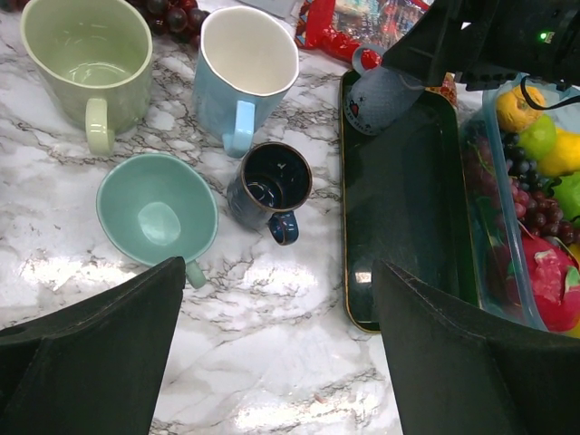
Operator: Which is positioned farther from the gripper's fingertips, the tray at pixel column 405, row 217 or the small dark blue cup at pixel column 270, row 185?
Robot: the tray
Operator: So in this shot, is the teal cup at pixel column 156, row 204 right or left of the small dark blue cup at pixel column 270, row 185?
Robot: left
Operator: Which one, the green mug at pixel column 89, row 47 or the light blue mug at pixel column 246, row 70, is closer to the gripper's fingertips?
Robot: the light blue mug
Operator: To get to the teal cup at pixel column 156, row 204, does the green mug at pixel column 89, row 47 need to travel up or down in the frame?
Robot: down
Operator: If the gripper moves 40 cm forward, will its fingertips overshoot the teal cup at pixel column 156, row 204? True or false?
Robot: true
